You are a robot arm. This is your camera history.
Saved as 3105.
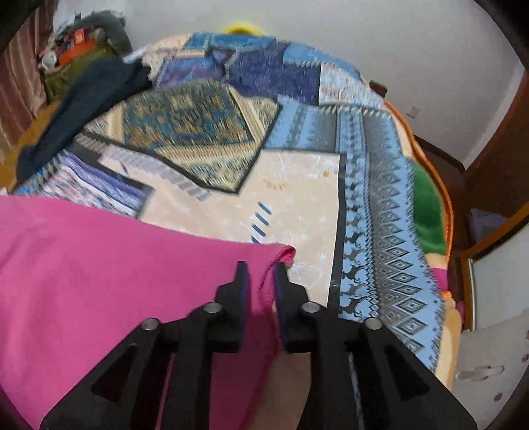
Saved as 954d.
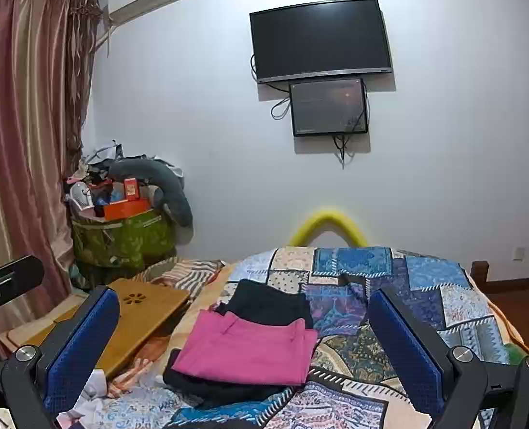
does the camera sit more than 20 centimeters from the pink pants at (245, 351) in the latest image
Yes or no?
Yes.

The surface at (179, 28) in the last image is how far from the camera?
159.3 centimeters.

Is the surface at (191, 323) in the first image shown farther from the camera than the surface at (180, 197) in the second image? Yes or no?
No.

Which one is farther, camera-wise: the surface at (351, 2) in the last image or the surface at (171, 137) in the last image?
The surface at (171, 137) in the last image.

